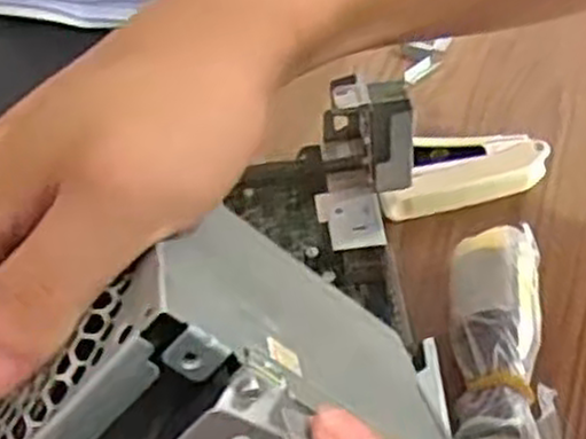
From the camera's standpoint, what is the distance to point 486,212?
1.505ft

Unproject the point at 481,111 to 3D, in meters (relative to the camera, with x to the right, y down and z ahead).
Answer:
(0.111, -0.063, 0.509)

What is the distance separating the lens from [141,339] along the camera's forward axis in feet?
0.62

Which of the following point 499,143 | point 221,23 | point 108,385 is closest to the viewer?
point 108,385

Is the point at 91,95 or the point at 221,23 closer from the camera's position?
the point at 91,95

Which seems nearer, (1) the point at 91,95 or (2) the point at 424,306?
(1) the point at 91,95

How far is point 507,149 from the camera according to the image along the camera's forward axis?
1.523 feet

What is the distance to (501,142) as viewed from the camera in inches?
18.37

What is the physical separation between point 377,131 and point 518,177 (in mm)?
102

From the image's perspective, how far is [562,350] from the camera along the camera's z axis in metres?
0.39

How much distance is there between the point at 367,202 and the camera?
0.41 metres

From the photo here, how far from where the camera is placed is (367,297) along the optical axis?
420 mm

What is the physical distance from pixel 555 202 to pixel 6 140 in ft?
1.02

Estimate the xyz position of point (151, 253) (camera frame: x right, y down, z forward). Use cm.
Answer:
(-3.4, 0.8, 21.2)

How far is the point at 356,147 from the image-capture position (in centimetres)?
44.0

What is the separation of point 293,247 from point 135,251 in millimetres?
235

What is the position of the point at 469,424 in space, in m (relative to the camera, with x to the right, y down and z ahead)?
(0.070, 0.082, 0.346)

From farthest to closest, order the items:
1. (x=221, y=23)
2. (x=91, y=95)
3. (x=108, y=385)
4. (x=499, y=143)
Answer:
(x=499, y=143) → (x=221, y=23) → (x=91, y=95) → (x=108, y=385)

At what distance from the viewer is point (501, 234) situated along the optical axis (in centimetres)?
40.4

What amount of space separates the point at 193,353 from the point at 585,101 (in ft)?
1.23

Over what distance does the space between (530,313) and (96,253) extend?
0.759 ft
